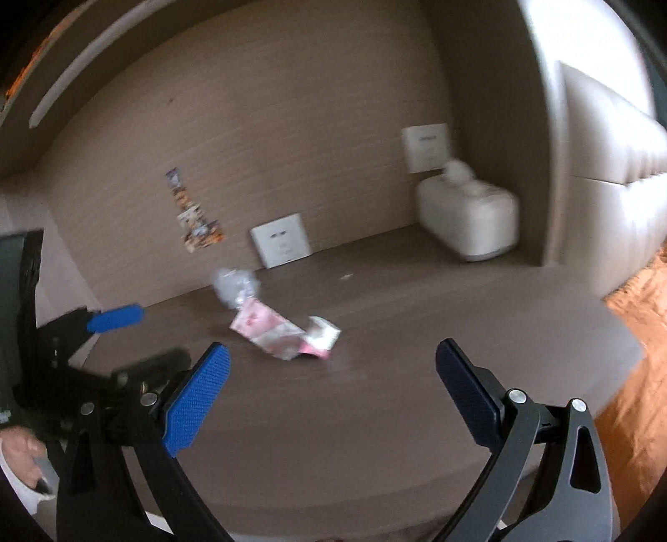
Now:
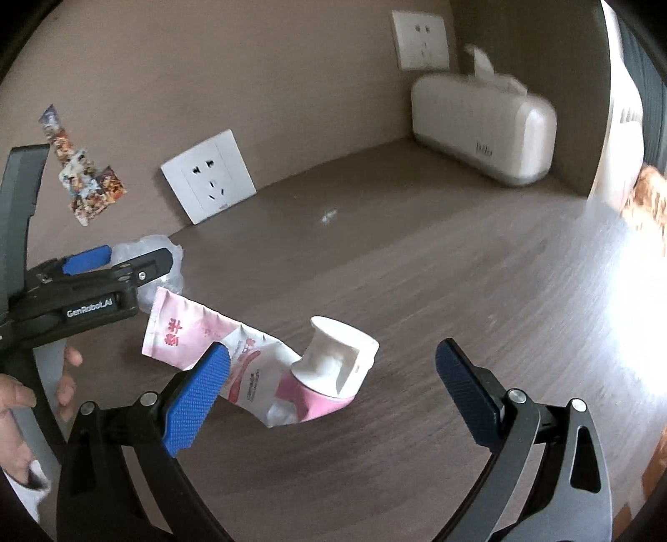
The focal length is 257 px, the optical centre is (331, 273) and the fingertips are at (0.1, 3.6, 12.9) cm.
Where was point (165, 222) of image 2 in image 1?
[248, 263]
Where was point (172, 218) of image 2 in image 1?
[254, 261]
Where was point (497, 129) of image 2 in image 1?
[455, 222]
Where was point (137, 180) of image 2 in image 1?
[234, 233]
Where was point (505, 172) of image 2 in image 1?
[461, 252]
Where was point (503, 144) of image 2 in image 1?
[459, 233]
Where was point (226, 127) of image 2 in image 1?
[296, 211]
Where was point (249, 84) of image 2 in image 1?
[311, 184]
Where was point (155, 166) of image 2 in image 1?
[247, 227]
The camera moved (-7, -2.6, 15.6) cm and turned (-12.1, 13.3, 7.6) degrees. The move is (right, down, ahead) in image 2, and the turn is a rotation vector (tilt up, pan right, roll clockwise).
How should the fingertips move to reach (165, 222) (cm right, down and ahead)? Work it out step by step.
In image 1: (248, 263)
Lens distortion: too large to triangulate
Estimated depth: about 25.7 cm
Right of the camera: about -20.0 cm
Down from the camera: about -6.1 cm
Offset = (right, down, depth) - fingertips = (-20.0, -6.1, 25.7) - (0.1, 3.6, 12.9) = (-20.1, -9.7, 12.8) cm
Between the fingers? no
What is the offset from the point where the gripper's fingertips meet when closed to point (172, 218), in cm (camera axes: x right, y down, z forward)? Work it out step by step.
In image 1: (254, 261)
Lens distortion: too large to triangulate
Estimated depth: about 25.7 cm
Right of the camera: about -18.9 cm
Down from the camera: about -6.6 cm
Offset = (right, down, depth) - fingertips = (-18.9, -6.6, 25.7) - (0.1, 3.6, 12.9) = (-19.0, -10.2, 12.8) cm
Between the fingers? no
